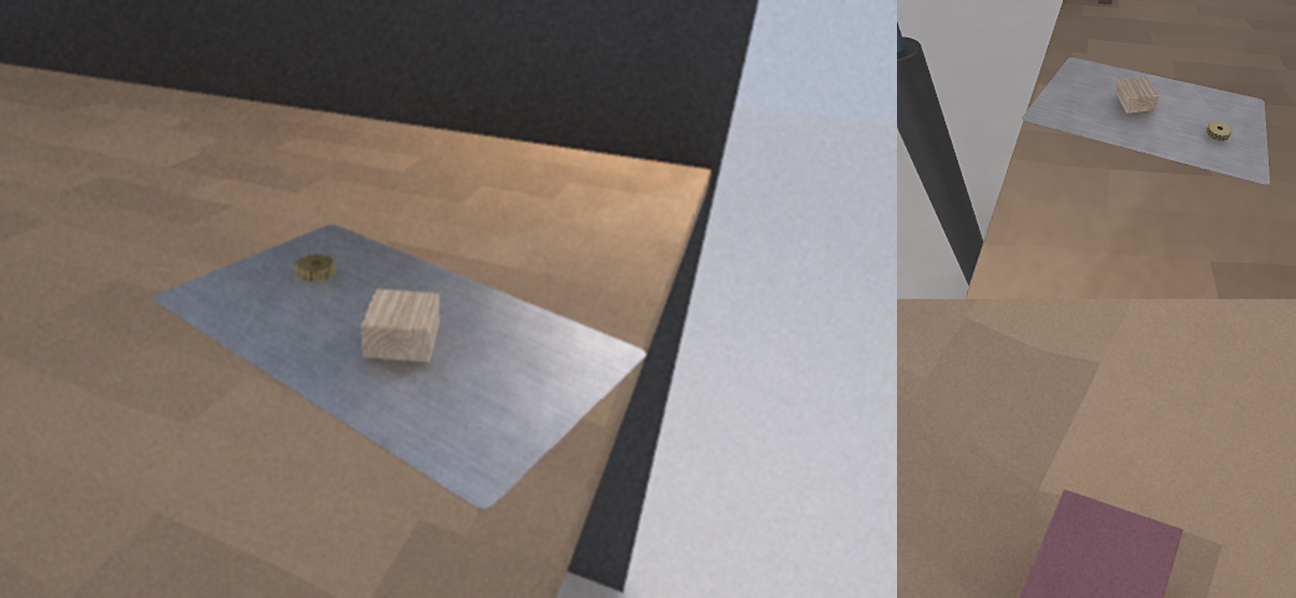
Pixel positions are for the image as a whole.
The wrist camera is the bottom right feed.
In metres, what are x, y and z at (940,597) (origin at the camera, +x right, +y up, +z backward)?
(-0.047, -0.045, -0.152)

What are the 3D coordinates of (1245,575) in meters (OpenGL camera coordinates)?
(0.045, -0.039, -0.168)

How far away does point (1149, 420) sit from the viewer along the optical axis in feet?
0.647

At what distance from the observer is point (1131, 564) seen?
129 millimetres

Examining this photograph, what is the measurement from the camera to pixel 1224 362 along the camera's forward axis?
0.709ft

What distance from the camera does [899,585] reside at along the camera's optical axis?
0.500 ft

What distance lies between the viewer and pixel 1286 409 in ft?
0.676

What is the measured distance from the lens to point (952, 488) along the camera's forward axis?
173 mm

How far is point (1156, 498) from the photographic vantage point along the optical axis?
0.180 meters

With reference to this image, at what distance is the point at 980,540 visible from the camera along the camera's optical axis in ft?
0.538
